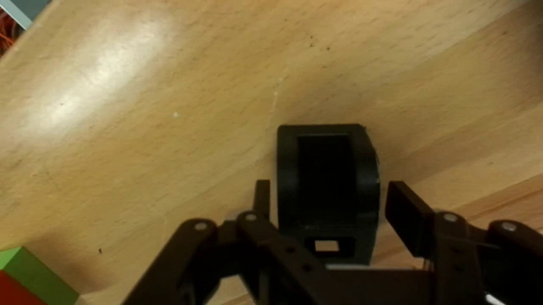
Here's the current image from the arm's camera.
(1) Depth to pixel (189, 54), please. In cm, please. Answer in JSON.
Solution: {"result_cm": 14.3}
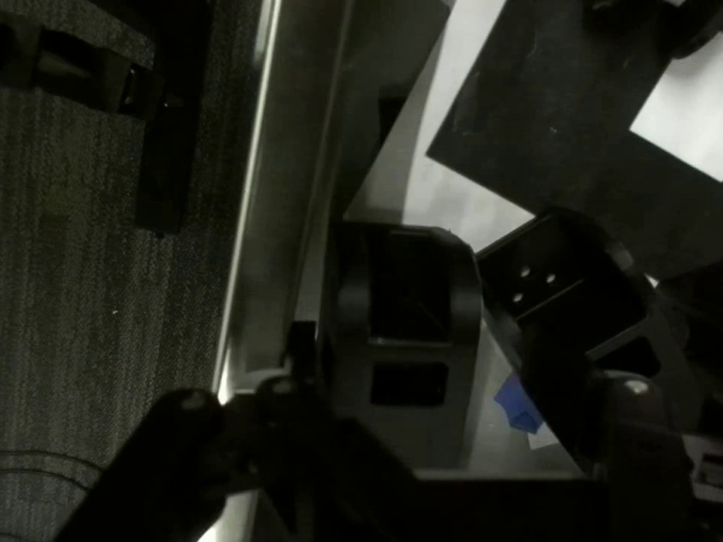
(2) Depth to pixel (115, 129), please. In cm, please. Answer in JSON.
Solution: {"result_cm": 85.8}
